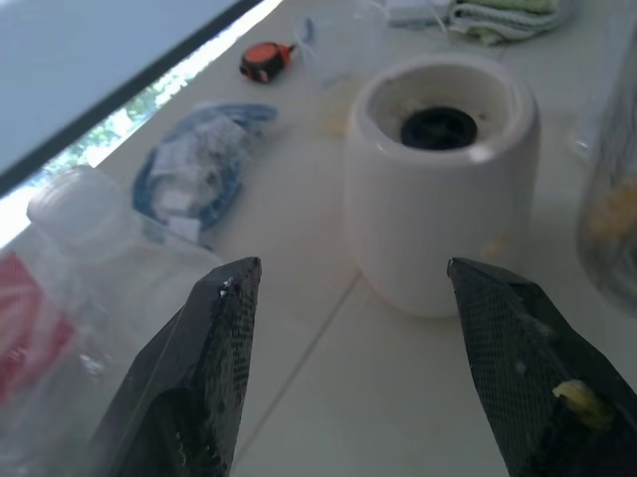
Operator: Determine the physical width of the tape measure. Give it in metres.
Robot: 0.060 m
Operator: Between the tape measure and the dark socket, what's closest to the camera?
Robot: the dark socket
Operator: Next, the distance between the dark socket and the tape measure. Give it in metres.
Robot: 0.350 m
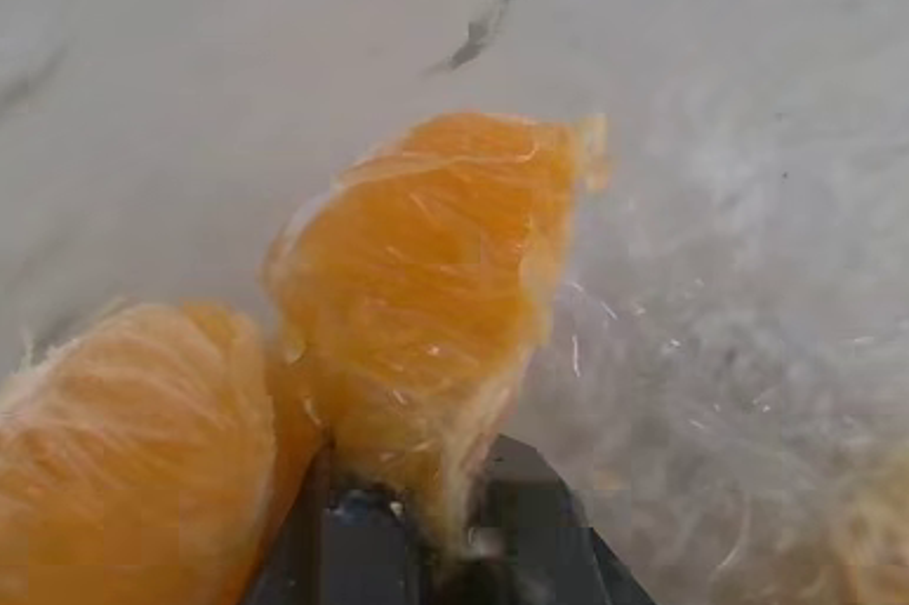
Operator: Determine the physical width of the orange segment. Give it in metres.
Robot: 0.025 m
